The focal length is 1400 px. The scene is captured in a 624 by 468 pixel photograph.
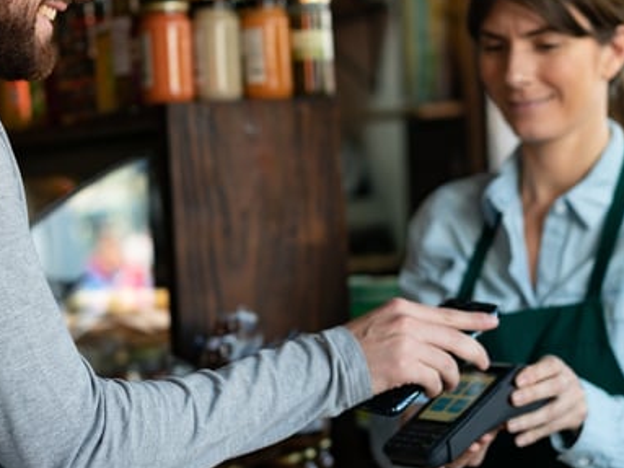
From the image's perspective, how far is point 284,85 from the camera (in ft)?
7.48

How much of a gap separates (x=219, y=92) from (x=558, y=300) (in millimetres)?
629

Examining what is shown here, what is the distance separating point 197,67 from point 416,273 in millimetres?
481

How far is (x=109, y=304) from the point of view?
122 inches

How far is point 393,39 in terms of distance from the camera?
474cm

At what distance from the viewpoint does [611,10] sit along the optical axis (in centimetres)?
208

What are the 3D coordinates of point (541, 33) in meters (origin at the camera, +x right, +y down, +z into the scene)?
(0.34, -0.29, 2.08)

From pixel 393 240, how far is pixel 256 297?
2644mm

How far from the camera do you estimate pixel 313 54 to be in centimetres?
228

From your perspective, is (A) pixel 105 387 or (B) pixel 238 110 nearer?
(A) pixel 105 387

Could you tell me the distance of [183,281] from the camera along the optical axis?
2206mm

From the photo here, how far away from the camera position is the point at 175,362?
7.16 ft

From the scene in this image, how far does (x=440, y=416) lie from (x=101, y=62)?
1.10 metres

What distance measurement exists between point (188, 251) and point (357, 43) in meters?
2.80

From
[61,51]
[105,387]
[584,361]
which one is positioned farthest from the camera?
[61,51]

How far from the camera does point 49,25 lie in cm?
147

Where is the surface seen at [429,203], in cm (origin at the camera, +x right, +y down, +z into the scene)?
(19, -5, 227)

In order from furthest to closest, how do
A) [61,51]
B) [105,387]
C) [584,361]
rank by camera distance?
1. [61,51]
2. [584,361]
3. [105,387]

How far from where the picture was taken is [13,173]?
1.30m

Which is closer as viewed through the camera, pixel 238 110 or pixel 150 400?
pixel 150 400

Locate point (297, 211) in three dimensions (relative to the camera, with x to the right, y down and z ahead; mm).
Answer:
(-24, -38, 2314)

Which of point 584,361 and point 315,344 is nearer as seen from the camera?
point 315,344

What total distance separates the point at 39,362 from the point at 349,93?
3775 millimetres
